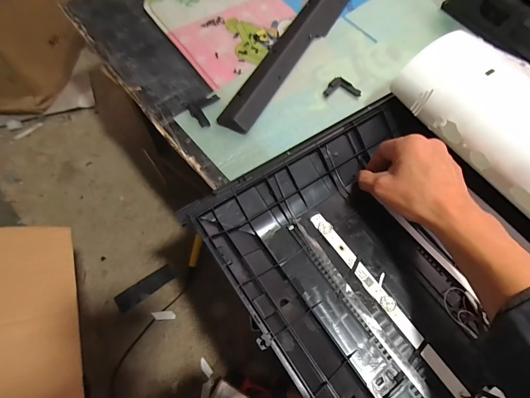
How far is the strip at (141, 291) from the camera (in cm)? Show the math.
Edge pixels: (117, 306), (173, 269)
True span ≈ 13.0 cm
Span in the image = √((173 - 117)² + (306 - 269)²) = 67 px
Focal length ≈ 310 px
Depth = focal length × true span / span in the image = 310 × 13.0 / 67 = 60.1 cm
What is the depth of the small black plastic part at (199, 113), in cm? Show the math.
Edge pixels: (216, 94), (201, 127)
True span ≈ 5.0 cm
Span in the image = √((216 - 201)² + (127 - 94)²) = 36 px
Depth = focal length × true span / span in the image = 310 × 5.0 / 36 = 43.1 cm
